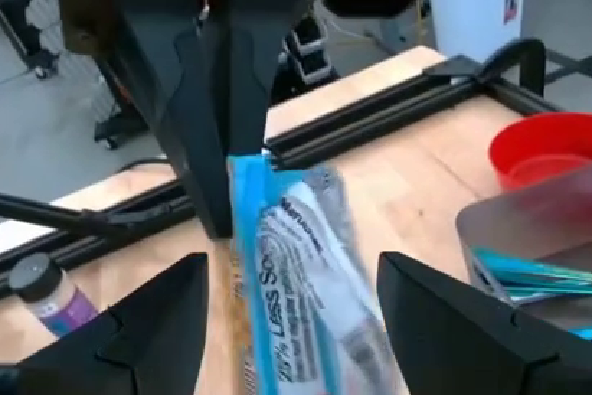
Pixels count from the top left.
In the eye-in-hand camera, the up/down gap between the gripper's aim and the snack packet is 0.026 m down.
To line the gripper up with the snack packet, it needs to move 0.009 m to the right.
